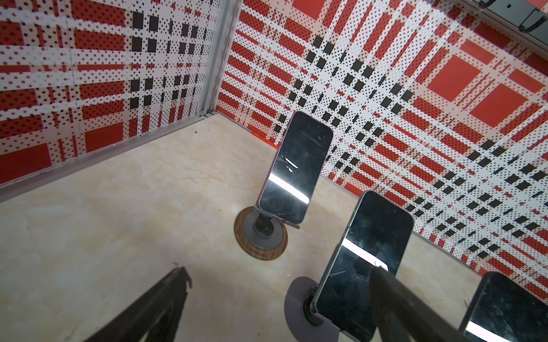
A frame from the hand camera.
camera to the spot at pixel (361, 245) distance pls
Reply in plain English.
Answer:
The spot at pixel (361, 245) is at a depth of 224 millimeters.
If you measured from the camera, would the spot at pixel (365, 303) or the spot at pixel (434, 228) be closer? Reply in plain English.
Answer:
Weighing the spot at pixel (365, 303) against the spot at pixel (434, 228) for camera distance, the nearer is the spot at pixel (365, 303).
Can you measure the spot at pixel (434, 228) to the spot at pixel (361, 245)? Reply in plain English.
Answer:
A straight line from the spot at pixel (434, 228) to the spot at pixel (361, 245) would be 562 millimeters long.
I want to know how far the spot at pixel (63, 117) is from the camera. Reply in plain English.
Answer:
Along the camera's viewing axis, the spot at pixel (63, 117) is 280 millimeters out.
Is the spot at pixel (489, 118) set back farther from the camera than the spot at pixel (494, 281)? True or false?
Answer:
true
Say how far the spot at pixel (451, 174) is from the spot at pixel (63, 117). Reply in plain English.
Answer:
Between the spot at pixel (451, 174) and the spot at pixel (63, 117), the distance is 830 millimeters.
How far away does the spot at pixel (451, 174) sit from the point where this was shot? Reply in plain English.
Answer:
The spot at pixel (451, 174) has a depth from the camera of 524 millimeters.
